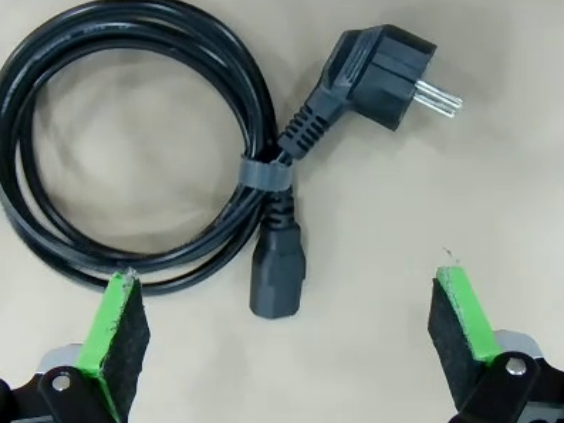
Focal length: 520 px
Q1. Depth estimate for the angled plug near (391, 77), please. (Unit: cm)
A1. 18 centimetres.

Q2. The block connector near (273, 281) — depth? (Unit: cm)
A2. 21 centimetres.

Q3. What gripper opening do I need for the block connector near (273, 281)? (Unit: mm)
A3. 21 millimetres.

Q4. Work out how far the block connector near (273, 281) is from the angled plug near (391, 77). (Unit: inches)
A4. 4 inches.

